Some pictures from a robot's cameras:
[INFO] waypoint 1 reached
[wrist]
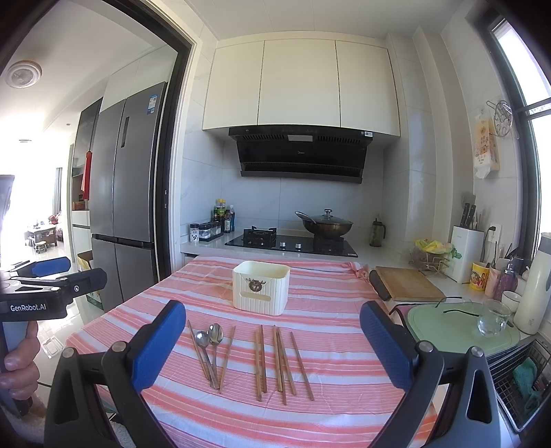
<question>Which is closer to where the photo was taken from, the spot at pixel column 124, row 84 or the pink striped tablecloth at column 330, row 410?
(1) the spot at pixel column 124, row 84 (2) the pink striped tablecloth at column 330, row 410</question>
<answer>(2)</answer>
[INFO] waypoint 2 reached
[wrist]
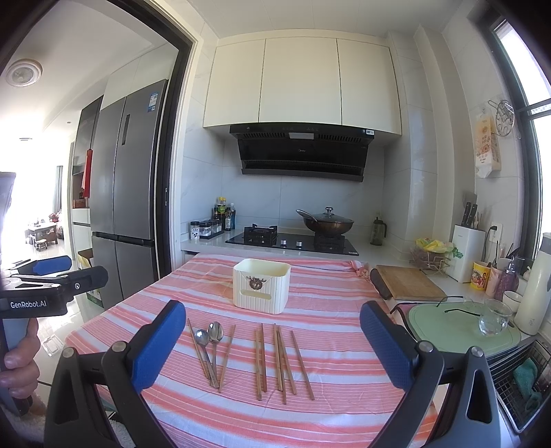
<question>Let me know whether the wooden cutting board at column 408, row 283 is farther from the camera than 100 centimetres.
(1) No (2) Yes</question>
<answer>(1)</answer>
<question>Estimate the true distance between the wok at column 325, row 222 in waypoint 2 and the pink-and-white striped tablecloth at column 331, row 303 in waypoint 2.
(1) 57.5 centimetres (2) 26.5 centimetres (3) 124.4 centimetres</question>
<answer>(1)</answer>
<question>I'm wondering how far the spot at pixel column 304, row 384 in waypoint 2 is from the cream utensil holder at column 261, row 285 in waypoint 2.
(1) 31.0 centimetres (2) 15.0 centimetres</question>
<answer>(1)</answer>
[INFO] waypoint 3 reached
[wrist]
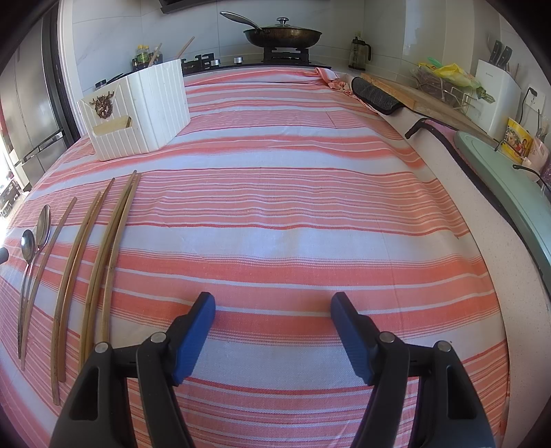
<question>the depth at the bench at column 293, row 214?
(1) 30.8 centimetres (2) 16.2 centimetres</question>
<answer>(2)</answer>
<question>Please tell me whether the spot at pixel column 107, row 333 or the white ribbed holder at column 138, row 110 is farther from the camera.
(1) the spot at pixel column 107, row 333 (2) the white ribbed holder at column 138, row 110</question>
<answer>(2)</answer>
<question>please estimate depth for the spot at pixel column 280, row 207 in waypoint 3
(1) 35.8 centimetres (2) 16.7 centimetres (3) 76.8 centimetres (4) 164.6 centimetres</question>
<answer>(2)</answer>
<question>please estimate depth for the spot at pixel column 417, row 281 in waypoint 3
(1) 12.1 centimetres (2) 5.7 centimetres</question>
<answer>(1)</answer>
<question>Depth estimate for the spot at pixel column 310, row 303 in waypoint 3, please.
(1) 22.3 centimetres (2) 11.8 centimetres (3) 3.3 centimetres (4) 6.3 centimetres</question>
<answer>(2)</answer>
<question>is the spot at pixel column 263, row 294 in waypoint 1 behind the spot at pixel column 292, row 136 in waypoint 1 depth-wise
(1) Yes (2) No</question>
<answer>(2)</answer>
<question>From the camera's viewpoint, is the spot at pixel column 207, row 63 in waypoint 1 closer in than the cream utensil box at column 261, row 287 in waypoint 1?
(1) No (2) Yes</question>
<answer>(1)</answer>
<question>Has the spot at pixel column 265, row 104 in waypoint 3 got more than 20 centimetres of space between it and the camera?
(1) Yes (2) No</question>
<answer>(1)</answer>
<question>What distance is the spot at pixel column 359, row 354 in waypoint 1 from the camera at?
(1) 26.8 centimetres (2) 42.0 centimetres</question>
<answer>(2)</answer>
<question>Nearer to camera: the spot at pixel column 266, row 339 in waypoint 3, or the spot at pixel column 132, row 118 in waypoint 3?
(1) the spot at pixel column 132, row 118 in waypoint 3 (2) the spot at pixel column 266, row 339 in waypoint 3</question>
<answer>(2)</answer>
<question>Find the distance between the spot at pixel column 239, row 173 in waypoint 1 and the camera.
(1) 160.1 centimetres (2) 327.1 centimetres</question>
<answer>(1)</answer>
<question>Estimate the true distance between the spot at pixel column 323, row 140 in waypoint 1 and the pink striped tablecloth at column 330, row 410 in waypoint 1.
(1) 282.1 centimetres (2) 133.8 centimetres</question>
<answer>(2)</answer>
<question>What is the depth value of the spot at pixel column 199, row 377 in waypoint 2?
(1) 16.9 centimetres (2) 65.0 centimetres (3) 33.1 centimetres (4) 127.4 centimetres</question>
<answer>(3)</answer>
